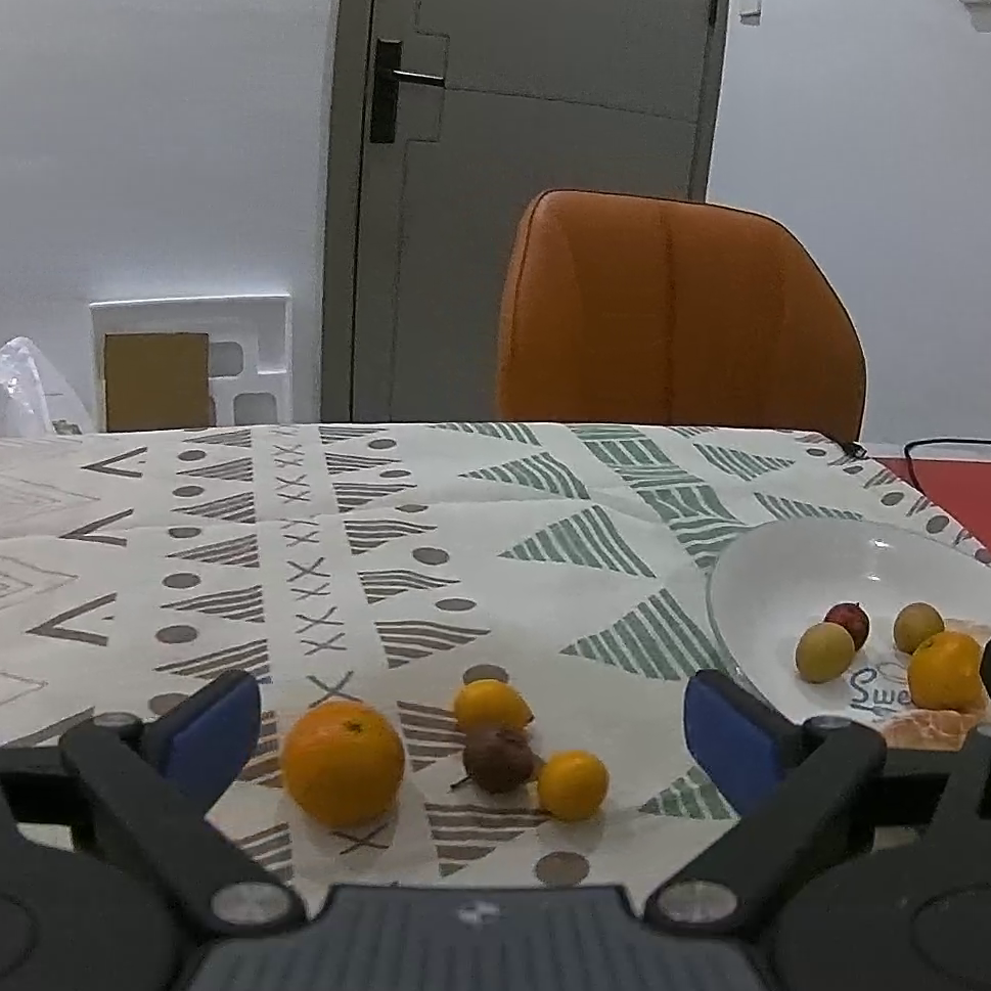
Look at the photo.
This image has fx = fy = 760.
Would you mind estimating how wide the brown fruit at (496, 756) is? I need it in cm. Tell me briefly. Something like 2.5 cm.
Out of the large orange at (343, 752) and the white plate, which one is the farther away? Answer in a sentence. The white plate is further away.
